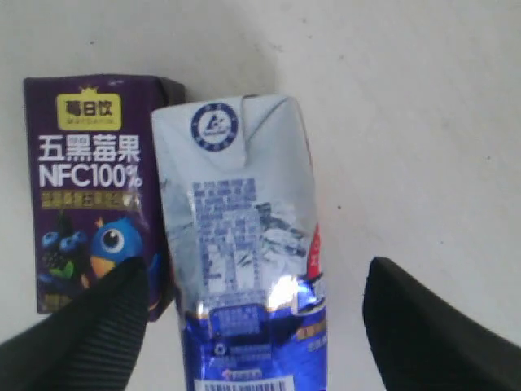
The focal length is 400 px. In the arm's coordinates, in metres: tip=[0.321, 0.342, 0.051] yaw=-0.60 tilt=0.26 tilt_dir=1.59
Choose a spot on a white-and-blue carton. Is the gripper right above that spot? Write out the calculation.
White-and-blue carton: pixel (240, 245)
Where the gripper would land: (258, 280)
Error right in the image ≈ -0.005 m
Error up in the image ≈ 0.011 m
Image right, in the arm's axes = (cos(yaw), sin(yaw)) = (cos(-0.60), sin(-0.60)) = (0.825, -0.565)
Image up, in the arm's axes = (-sin(yaw), cos(yaw)) = (0.565, 0.825)
Move = error right × image right + error up × image up = -0.005 × (0.825, -0.565) + 0.011 × (0.565, 0.825) = (0.002, 0.012) m
Goal = tip + move = (0.321, 0.342) + (0.002, 0.012) = (0.323, 0.354) m
Length of the move = √(0.002² + 0.012²) = 0.012 m
Lined up (within 0.02 m)? 0.012 < 0.02, so yes
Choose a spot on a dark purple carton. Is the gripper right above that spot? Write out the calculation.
Dark purple carton: pixel (85, 187)
Where the gripper would land: (258, 280)
Error right in the image ≈ -0.063 m
Error up in the image ≈ 0.023 m
Image right, in the arm's axes = (cos(yaw), sin(yaw)) = (cos(-0.60), sin(-0.60)) = (0.825, -0.565)
Image up, in the arm's axes = (-sin(yaw), cos(yaw)) = (0.565, 0.825)
Move = error right × image right + error up × image up = -0.063 × (0.825, -0.565) + 0.023 × (0.565, 0.825) = (-0.039, 0.055) m
Goal = tip + move = (0.321, 0.342) + (-0.039, 0.055) = (0.282, 0.397) m
Length of the move = √((-0.039)² + 0.055²) = 0.067 m
Lined up (within 0.02 m)? 0.067 ≥ 0.02, so no
